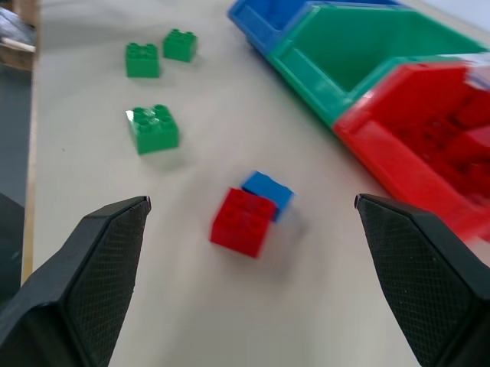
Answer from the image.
Looking at this photo, what's the depth of the small green studded plastic brick at (154, 128)? Give it in mm. Answer in JSON. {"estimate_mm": 217}
What gripper opening do I need for the small green studded plastic brick at (154, 128)? Give it in mm. Answer in JSON. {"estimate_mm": 30}
I need the width of the red block at (243, 218). Give it in mm. Answer in JSON. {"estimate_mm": 29}
At what distance from the camera does the red block at (243, 218) appear? Give it in mm. Answer in JSON. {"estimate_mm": 168}
